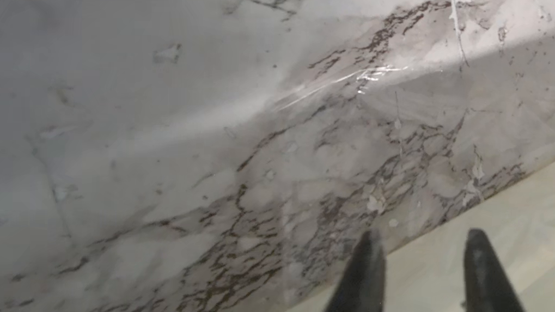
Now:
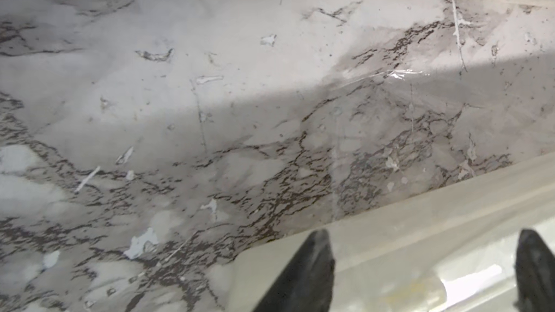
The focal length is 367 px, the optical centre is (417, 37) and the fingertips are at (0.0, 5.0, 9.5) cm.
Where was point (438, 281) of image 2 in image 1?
out of view
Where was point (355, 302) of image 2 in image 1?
out of view
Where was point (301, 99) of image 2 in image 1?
[233, 138]
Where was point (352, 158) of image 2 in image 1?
[318, 208]
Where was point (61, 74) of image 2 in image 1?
out of view
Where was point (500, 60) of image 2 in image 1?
[509, 45]
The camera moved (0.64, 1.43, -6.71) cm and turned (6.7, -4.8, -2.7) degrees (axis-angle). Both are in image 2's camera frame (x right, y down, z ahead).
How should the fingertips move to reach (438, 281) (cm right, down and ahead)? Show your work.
Match in image 1: out of view, so can't triangulate
Estimated depth ≈ 14.5 cm
Right of the camera ≈ 0.8 cm
Down from the camera ≈ 9.0 cm
From the fingertips = (right, down, depth) − fingertips = (0.8, 9.0, 14.5) − (0.0, 5.0, 9.5) = (0.8, 4.0, 5.0) cm
If I closed now, would that point be between the fingertips? no
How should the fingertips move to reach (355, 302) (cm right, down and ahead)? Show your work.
Match in image 1: out of view, so can't triangulate
Estimated depth ≈ 13.5 cm
Right of the camera ≈ -2.3 cm
Down from the camera ≈ 9.1 cm
From the fingertips = (right, down, depth) − fingertips = (-2.3, 9.1, 13.5) − (0.0, 5.0, 9.5) = (-2.3, 4.1, 4.0) cm
If I closed now, would that point be between the fingertips? no
